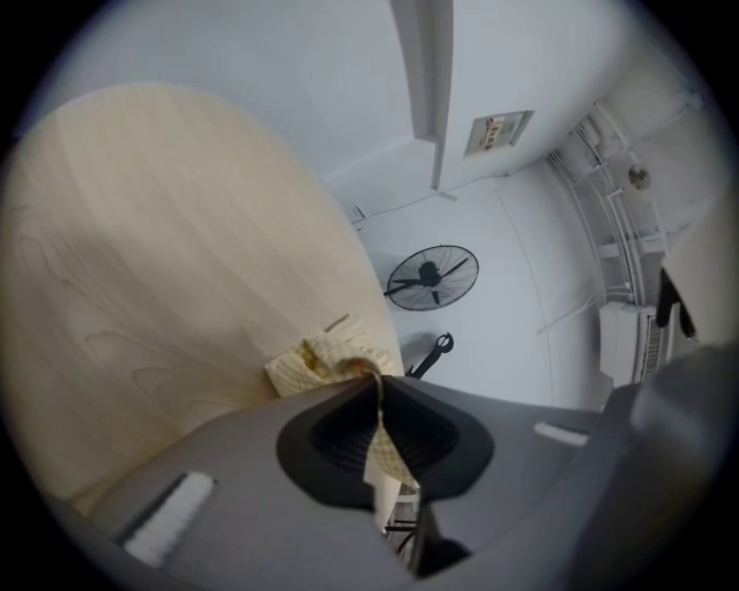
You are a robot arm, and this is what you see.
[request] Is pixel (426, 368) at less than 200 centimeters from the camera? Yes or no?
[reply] yes
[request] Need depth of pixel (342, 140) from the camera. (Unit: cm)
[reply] 82.2 centimeters
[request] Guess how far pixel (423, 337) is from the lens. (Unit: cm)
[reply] 172.7 centimeters
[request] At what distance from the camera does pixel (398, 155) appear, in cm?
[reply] 102.6 centimeters
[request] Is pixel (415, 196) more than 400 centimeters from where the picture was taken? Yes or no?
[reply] no
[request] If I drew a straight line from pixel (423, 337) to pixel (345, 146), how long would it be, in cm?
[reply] 175.3 centimeters
